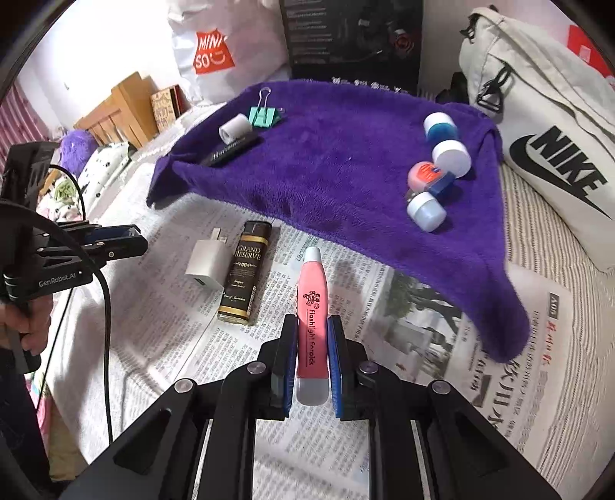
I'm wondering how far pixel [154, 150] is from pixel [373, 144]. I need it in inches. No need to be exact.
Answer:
Roughly 14 in
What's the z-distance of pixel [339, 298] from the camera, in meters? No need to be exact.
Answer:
Roughly 0.15 m
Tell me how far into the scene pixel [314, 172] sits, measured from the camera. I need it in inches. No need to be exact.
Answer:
Roughly 8 in
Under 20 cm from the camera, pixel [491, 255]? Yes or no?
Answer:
Yes
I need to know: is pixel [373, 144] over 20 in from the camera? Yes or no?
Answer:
No
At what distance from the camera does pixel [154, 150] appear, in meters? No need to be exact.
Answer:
Roughly 0.31 m
